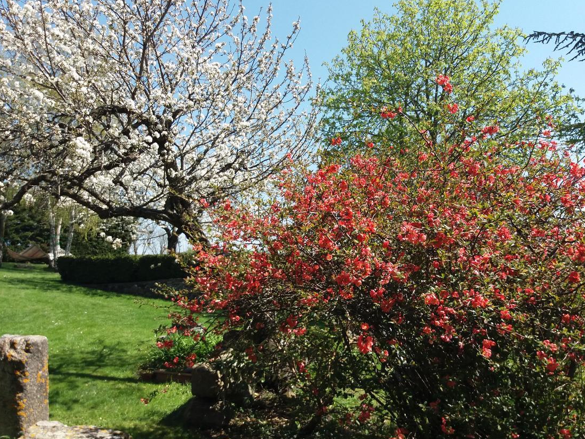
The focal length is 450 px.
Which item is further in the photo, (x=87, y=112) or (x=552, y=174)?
(x=87, y=112)

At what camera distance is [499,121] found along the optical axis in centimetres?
1249

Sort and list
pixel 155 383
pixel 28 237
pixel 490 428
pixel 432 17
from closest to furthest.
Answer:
pixel 490 428 < pixel 155 383 < pixel 432 17 < pixel 28 237

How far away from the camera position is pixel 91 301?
1423 cm

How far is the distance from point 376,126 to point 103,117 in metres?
10.0

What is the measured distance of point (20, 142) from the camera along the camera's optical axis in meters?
8.02

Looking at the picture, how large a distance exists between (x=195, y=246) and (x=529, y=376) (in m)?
3.81

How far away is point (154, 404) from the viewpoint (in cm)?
607

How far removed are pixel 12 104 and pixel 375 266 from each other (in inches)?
320

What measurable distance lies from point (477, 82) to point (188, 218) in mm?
13453

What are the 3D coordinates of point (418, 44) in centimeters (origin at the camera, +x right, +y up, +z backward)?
(460, 636, -1622)

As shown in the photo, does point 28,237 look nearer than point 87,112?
No

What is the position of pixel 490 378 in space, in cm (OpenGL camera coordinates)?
(145, -116, -323)

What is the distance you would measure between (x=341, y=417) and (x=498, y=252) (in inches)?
75.1

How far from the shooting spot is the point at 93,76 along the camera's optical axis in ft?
27.0

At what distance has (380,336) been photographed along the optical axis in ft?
10.8

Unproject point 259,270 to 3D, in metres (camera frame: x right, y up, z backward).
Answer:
(-0.30, -0.45, -4.02)

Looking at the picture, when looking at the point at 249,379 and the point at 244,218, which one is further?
the point at 244,218

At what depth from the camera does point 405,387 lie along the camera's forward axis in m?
3.48

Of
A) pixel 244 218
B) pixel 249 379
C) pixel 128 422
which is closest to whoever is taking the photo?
pixel 249 379

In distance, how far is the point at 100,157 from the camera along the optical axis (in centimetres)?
808

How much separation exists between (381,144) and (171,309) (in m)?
9.02

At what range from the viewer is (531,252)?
3409 mm
